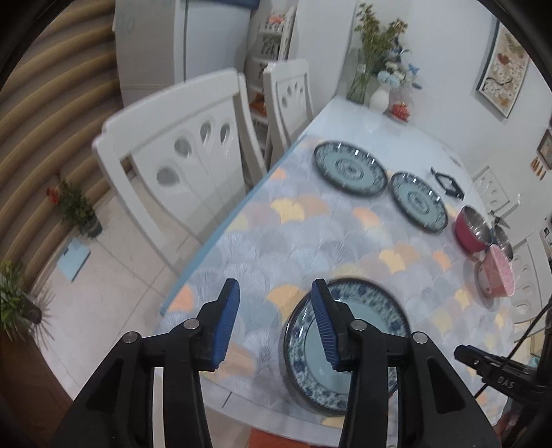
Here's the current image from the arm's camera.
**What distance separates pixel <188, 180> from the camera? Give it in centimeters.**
36.6 centimeters

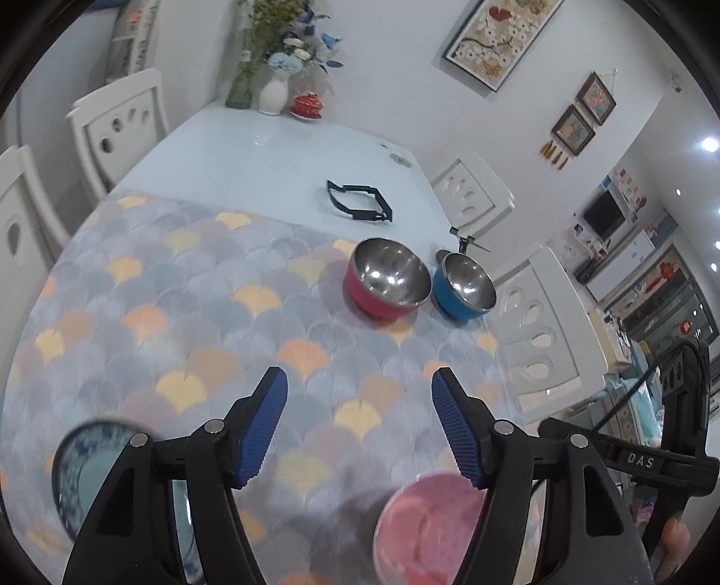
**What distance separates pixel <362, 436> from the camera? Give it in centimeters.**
27.7 centimeters

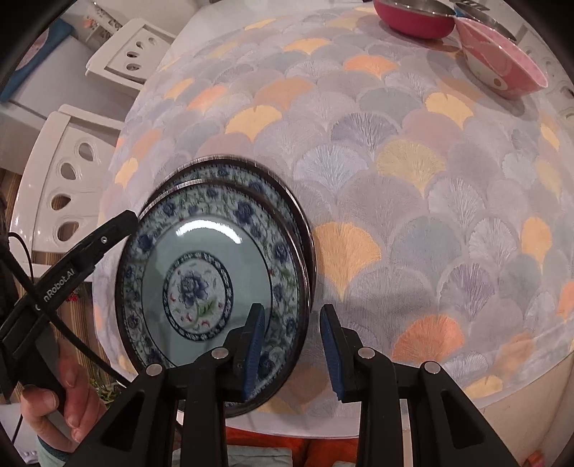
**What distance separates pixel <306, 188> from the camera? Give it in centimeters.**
15.7 centimeters

